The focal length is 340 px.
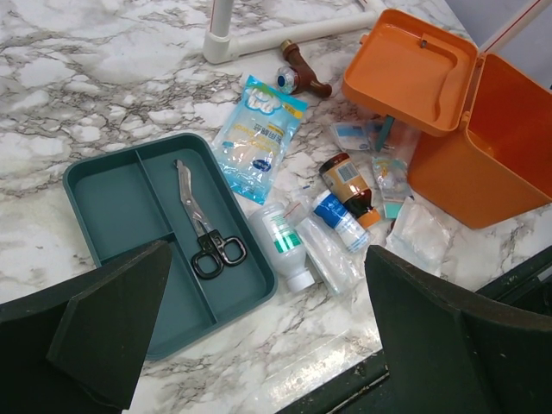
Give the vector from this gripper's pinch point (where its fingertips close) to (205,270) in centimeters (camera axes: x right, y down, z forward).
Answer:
(-7.3, 4.6, 22.0)

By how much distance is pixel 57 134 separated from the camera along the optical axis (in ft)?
1.232

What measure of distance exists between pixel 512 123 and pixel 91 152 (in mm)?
641

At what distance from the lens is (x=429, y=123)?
0.411m

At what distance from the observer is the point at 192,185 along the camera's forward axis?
1.320 feet

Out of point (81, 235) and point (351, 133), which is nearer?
point (81, 235)

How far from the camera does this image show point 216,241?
38.2cm

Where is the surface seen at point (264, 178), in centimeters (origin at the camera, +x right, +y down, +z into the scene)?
(-1.8, -4.2, 43.3)

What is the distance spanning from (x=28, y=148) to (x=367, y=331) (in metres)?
0.434

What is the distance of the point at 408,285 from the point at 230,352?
0.291m

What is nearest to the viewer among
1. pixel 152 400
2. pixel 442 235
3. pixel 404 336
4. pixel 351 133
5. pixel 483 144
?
pixel 404 336

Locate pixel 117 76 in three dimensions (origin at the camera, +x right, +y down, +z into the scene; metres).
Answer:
(-0.206, -0.173, 0.429)

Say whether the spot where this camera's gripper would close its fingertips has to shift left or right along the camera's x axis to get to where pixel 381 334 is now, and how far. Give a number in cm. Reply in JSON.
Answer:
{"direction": "right", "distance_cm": 4.5}

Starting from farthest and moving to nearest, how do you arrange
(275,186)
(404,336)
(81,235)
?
(275,186) → (81,235) → (404,336)

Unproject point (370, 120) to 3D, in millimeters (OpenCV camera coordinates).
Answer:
(146, -144, 535)

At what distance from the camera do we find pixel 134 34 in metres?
0.463

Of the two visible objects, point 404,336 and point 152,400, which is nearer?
point 404,336

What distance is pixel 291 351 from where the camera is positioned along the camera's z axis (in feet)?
1.204

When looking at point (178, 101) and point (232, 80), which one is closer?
point (178, 101)

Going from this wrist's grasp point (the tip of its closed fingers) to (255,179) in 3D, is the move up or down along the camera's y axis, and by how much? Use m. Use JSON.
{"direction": "up", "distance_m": 0.058}

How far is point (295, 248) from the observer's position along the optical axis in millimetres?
367

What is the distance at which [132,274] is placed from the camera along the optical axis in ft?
0.371

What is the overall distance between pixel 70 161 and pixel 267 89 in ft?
0.892

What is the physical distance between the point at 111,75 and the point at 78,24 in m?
0.090

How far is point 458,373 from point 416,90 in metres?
0.476

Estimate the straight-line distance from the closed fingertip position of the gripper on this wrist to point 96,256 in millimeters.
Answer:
236

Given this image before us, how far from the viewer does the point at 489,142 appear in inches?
23.84
